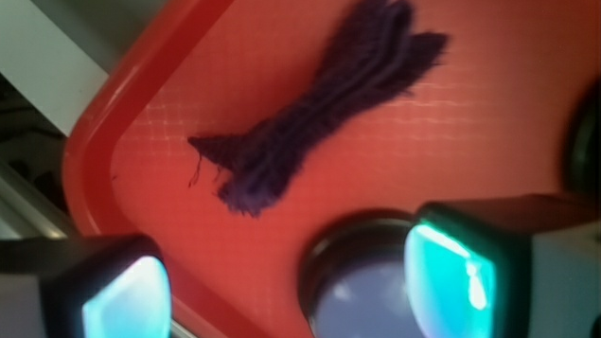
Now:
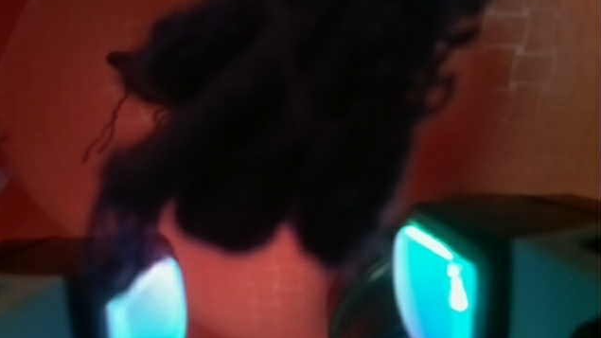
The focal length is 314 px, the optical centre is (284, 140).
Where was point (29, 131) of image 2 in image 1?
[132, 174]
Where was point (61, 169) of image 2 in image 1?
[148, 195]
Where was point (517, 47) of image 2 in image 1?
[378, 137]
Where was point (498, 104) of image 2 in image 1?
[372, 163]
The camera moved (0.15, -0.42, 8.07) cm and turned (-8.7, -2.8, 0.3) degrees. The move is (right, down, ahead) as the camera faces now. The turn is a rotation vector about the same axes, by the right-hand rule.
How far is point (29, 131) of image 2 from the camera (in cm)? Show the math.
Same point in image 1: (132, 174)
Lens distortion: too large to triangulate
Depth ≈ 8.4 cm
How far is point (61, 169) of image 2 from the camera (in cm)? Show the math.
Same point in image 1: (148, 195)
Lens distortion: too large to triangulate
Depth ≈ 8.8 cm
